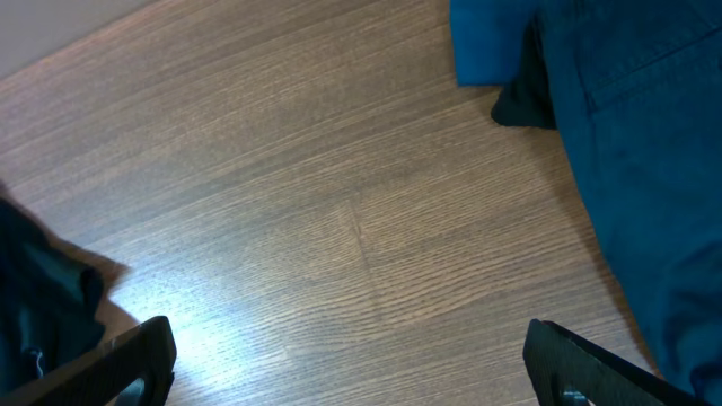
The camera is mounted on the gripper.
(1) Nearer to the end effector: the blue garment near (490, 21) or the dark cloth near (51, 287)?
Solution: the blue garment
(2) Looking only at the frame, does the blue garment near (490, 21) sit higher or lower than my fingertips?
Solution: higher
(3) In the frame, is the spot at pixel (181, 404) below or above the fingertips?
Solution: below
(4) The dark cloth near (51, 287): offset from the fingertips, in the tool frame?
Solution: 10.6 inches to the left, 5.1 inches down, 7.2 inches forward
